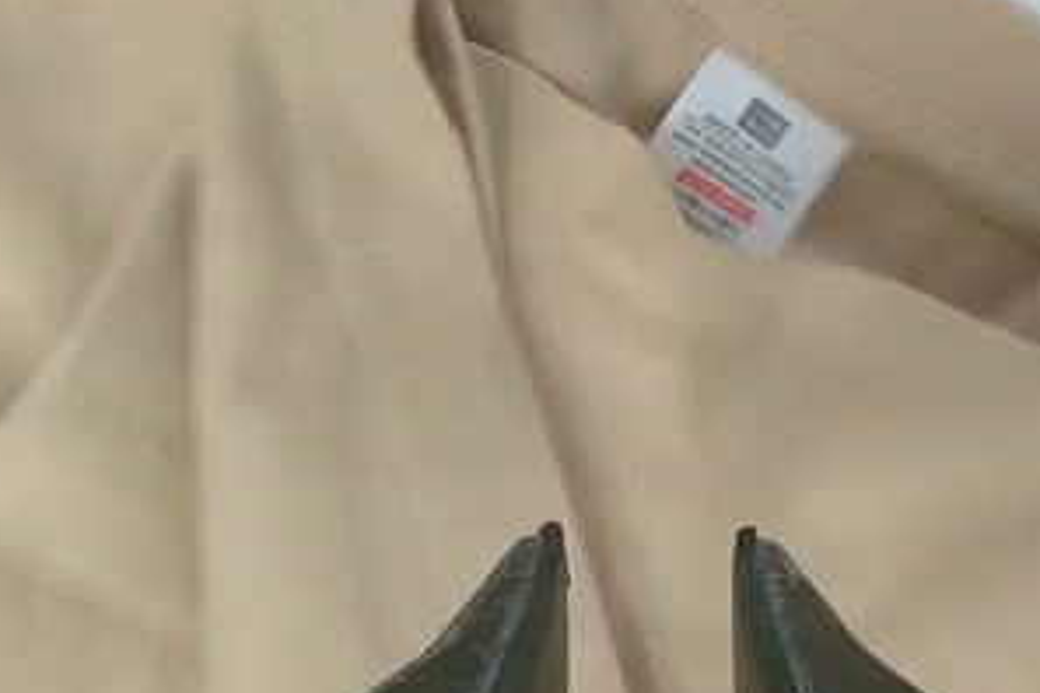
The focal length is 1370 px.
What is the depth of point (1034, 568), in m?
0.196
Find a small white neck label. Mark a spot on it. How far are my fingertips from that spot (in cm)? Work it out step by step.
Where the fingertips would meet: pixel (648, 572), depth ≈ 14.9 cm
Small white neck label: pixel (744, 152), depth ≈ 20.7 cm
Forward = object depth - fingertip depth = 20.7 - 14.9 = 5.8 cm
Right of the fingertips ≈ 1.4 cm
Down from the fingertips ≈ -5.5 cm
Distance = √(forward² + right² + down²) = √(5.8² + 1.4² + (-5.5)²) = 8.1 cm
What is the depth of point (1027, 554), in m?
0.196
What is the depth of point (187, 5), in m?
0.198
